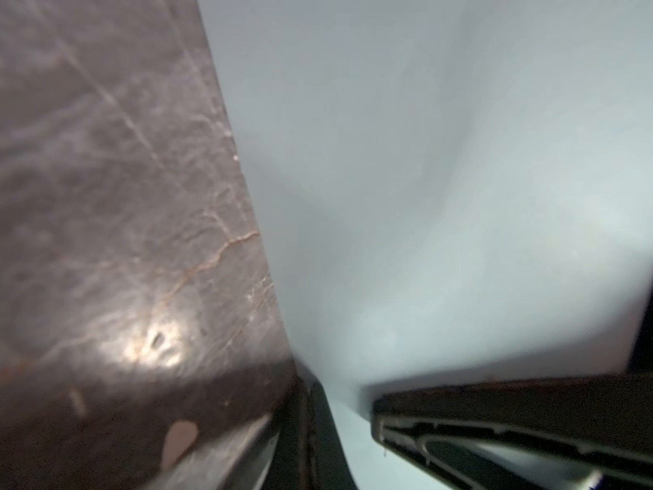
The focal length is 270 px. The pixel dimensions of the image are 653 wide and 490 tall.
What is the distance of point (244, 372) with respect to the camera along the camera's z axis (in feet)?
0.242

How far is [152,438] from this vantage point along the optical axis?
2.09 inches

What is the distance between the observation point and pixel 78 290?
0.040m

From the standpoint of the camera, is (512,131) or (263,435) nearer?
(512,131)

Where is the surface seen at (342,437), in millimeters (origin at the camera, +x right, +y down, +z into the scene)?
(5, 68, 104)

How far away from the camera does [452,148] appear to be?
0.063 m

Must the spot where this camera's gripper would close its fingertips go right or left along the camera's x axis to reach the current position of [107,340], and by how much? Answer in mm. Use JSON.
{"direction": "left", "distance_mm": 31}

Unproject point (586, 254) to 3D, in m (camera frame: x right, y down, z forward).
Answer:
(0.058, 0.002, 0.067)

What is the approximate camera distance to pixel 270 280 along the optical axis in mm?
78

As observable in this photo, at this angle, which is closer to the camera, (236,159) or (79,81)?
(79,81)

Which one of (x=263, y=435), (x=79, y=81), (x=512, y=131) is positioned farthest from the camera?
(x=263, y=435)

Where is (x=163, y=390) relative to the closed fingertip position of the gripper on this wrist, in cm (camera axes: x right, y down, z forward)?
(-2.7, -2.2, -4.1)

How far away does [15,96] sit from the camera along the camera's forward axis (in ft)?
0.106

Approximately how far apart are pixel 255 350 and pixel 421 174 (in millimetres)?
61

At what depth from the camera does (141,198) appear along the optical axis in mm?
46

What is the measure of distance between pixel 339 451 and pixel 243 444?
29mm

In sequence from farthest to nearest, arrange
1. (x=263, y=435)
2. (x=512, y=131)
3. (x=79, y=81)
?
(x=263, y=435) → (x=512, y=131) → (x=79, y=81)

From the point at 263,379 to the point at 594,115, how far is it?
0.097m

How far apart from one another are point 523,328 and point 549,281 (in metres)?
0.013

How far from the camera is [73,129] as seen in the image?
0.037 m

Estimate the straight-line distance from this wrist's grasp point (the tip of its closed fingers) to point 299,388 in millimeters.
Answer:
8

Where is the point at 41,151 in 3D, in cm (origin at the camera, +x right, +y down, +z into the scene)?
(-3.9, -1.2, 3.5)

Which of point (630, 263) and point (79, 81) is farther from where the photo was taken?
point (630, 263)

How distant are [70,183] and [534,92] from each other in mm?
83

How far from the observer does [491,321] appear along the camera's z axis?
0.076 m
